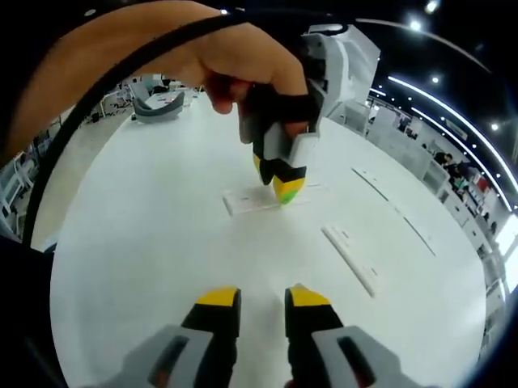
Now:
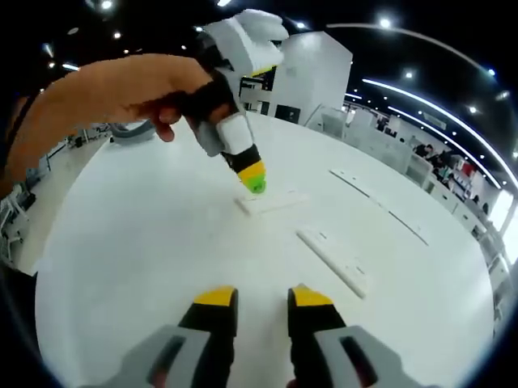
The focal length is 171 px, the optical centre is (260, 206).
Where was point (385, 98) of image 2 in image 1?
[409, 98]
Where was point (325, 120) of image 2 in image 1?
[348, 113]
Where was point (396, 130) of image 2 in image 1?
[417, 132]
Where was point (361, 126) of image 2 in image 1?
[383, 124]
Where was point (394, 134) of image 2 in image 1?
[415, 136]
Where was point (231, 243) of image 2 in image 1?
[262, 235]
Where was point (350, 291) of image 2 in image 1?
[363, 290]
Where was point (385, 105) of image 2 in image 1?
[409, 106]
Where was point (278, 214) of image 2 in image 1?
[305, 209]
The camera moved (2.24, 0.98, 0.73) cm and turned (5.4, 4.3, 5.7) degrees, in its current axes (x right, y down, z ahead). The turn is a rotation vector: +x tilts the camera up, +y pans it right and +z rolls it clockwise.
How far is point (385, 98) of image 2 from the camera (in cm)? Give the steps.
Same point in image 1: (409, 98)
Lens distortion: too large to triangulate
Depth ~ 364.2 cm
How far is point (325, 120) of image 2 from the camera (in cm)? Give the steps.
Same point in image 1: (348, 113)
Lens distortion: too large to triangulate
Depth ~ 220.9 cm
